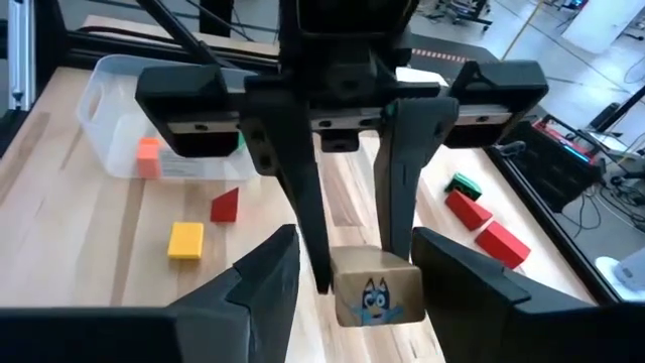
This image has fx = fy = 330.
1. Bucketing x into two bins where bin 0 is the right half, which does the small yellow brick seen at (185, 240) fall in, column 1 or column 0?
column 1
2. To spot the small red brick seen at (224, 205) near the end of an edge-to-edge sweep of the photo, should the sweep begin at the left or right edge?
right
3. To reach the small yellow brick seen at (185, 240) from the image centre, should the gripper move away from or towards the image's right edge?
away from
